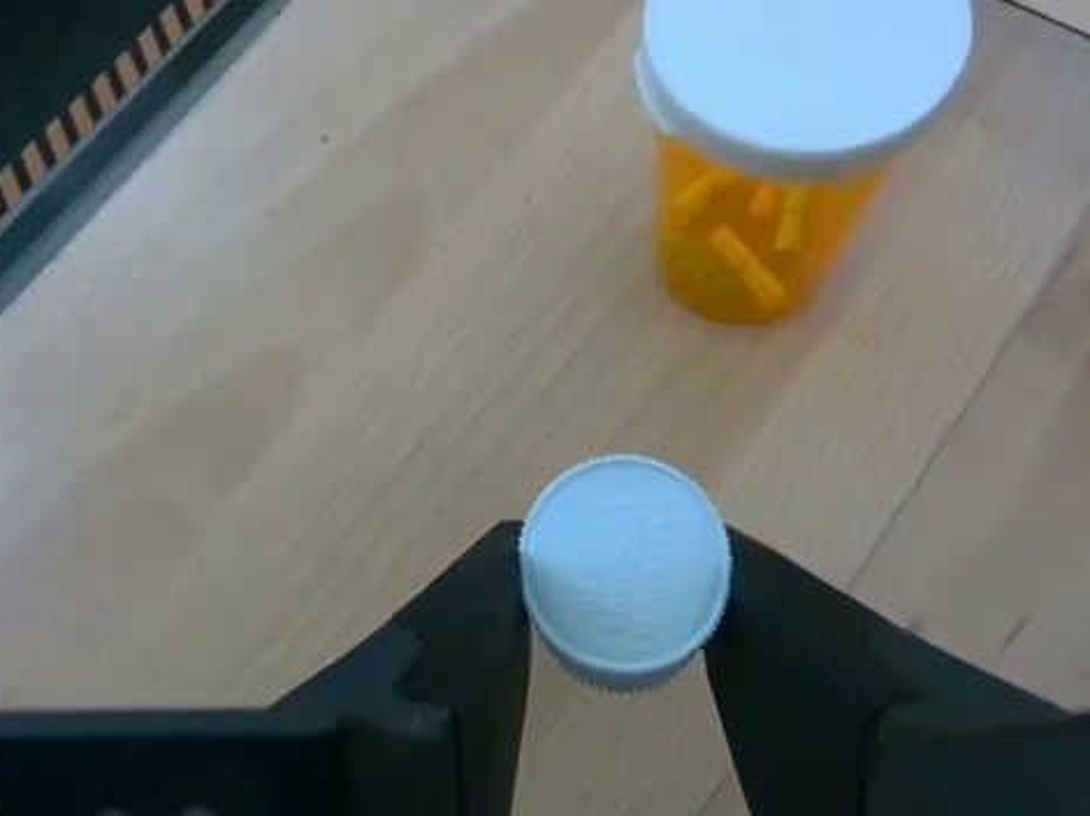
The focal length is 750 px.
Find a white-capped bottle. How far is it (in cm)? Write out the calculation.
Location: (627, 571)
Opposite edges: (544, 489), (701, 647)
Span in the image = √((701 - 544)² + (647 - 489)²) = 223 px
Real span ≈ 2.6 cm
Depth = focal length · real span / span in the image = 750 · 2.6 / 223 = 8.7 cm
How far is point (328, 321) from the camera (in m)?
0.173
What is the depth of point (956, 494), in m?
0.286
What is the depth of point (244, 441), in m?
0.169
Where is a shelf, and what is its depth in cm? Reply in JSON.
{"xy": [265, 348], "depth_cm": 17.4}
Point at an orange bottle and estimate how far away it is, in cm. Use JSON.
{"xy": [785, 140], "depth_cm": 9.5}
